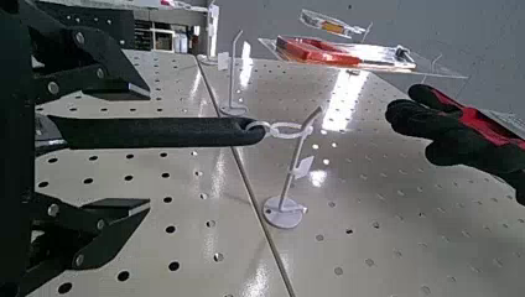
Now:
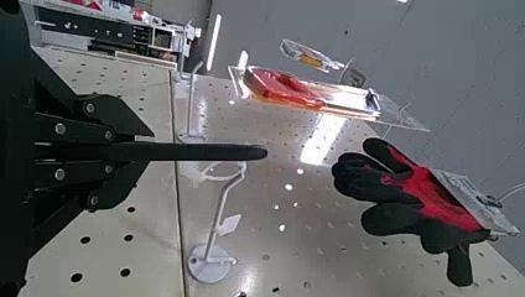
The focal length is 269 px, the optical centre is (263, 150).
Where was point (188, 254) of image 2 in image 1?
[261, 206]
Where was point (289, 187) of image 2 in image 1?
[334, 145]
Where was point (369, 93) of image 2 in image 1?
[399, 49]
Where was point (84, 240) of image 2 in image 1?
[167, 200]
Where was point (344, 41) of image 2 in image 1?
[349, 14]
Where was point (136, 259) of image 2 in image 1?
[215, 212]
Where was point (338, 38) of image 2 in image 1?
[342, 13]
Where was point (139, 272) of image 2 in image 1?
[221, 223]
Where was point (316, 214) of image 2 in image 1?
[367, 166]
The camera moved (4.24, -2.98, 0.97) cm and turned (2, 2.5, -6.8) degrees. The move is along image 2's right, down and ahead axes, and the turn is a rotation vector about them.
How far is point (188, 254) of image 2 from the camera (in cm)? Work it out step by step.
Same point in image 1: (261, 206)
Lens distortion: small
Without the rotation = (261, 206) rotated by (-2, -2.5, 6.8) degrees = (242, 215)
Shift in x = 242 − 188 = 54 px
Pixels from centre = 242 − 263 = -21 px
Depth = (focal length × move right − pixels from centre × move ahead) / shift = (269 × 4.24 − (-21) × 0.97) / 54 = (1140.56 − (-20.37)) / 54 = 1160.93 / 54 = 21.5 cm
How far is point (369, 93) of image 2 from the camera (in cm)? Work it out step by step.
Same point in image 1: (399, 49)
Lens distortion: small
Without the rotation = (399, 49) rotated by (-2, -2.5, 6.8) degrees = (393, 77)
Shift in x = 393 − 369 = 24 px
Pixels from centre = 393 − 263 = 130 px
Depth = (focal length × move right − pixels from centre × move ahead) / shift = (269 × 4.24 − 130 × 0.97) / 24 = (1140.56 − 126.1) / 24 = 1014.46 / 24 = 42.3 cm
